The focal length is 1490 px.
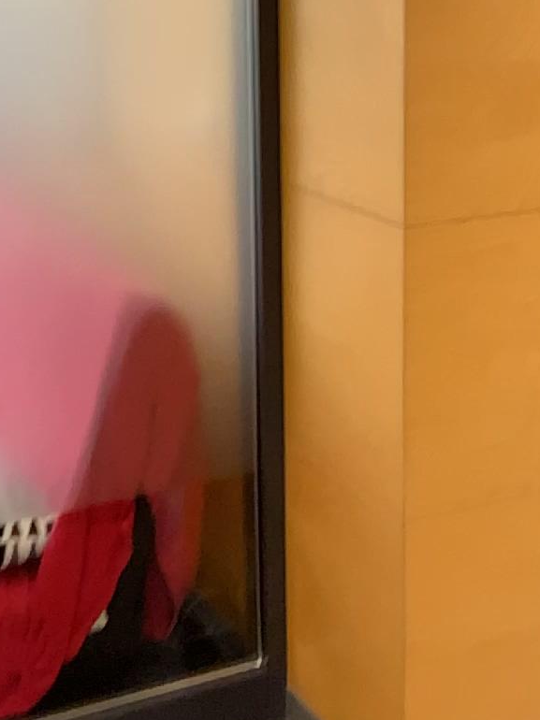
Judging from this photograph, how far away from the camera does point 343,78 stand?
2.44m

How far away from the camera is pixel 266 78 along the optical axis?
2.71 metres

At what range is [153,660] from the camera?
9.96 feet

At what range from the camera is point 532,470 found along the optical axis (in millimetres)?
2594

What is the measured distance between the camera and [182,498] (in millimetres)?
2950

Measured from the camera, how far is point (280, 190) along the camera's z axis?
2758 mm

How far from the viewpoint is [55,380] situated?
8.88 feet

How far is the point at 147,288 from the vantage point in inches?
108

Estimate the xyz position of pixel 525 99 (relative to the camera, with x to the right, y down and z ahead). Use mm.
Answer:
(416, -421, 2381)

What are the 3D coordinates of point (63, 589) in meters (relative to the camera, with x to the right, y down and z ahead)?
(-0.38, 0.42, 2.88)

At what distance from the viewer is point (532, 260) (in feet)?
8.12
